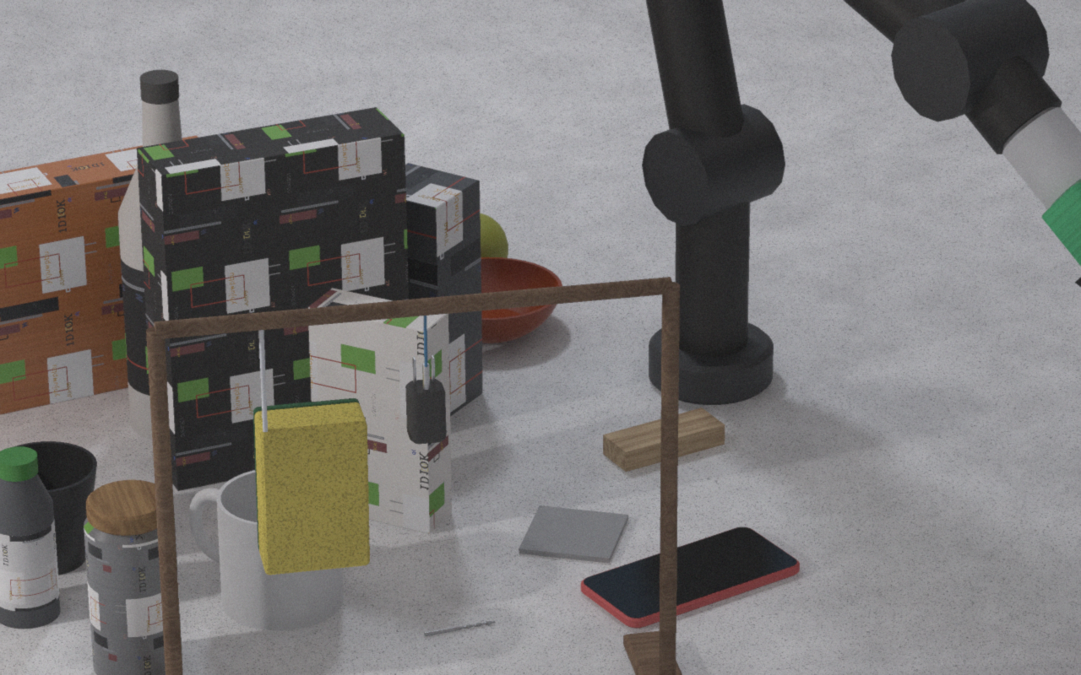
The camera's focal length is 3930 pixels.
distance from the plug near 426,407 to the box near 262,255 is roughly 0.4m
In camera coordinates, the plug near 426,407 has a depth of 2.6m.
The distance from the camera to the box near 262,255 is 3.0m.
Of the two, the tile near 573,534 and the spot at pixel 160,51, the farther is the spot at pixel 160,51.
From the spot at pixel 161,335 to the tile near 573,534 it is 0.5m.
